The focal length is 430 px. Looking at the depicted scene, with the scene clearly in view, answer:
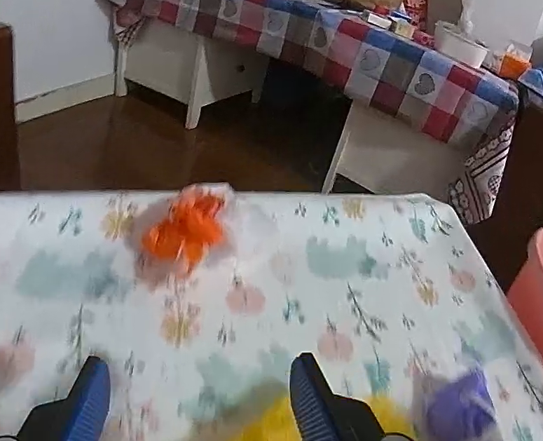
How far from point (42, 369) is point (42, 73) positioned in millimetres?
1372

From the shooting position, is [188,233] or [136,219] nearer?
[188,233]

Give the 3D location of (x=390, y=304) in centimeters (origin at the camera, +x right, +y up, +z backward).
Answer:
(8.0, -5.4, -27.7)

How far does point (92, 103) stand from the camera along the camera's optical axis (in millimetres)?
1461

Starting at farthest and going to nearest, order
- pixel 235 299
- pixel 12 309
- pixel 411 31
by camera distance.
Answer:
1. pixel 411 31
2. pixel 235 299
3. pixel 12 309

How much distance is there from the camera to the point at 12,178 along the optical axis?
47.1 centimetres

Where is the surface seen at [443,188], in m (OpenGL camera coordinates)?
(0.472, 0.091, -1.114)

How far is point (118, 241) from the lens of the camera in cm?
24.9

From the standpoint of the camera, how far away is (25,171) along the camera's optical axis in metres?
1.059

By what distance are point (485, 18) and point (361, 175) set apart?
80.0 cm

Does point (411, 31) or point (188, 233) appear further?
point (411, 31)

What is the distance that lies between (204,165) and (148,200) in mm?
1040

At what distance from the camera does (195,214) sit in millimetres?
229

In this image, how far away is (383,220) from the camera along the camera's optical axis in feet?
1.099

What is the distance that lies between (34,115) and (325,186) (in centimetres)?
99.6

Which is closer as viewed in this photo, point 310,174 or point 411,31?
point 411,31

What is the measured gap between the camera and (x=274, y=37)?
1.140 m

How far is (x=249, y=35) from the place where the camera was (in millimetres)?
1173

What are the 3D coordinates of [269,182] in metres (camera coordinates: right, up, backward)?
(-0.005, 0.114, -1.300)

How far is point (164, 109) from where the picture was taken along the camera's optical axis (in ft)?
5.041

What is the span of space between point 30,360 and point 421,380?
0.703 ft

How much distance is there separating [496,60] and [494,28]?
21.0cm

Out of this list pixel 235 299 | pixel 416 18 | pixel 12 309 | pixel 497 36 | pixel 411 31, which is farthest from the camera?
pixel 416 18
